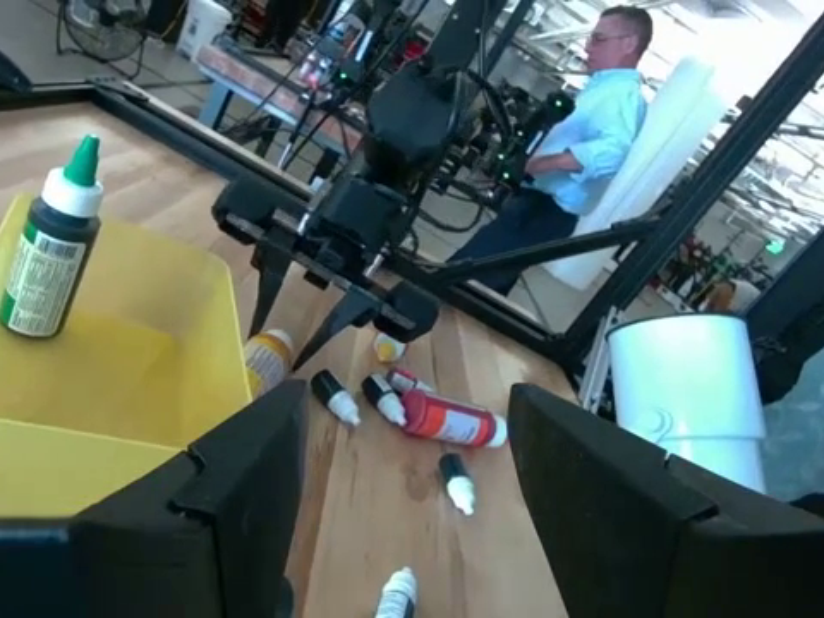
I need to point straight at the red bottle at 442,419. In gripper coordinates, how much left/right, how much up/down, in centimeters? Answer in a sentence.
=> Move the gripper 4.8 centimetres right and 17.3 centimetres down.
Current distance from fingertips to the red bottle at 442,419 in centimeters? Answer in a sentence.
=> Distance is 34.0 centimetres.
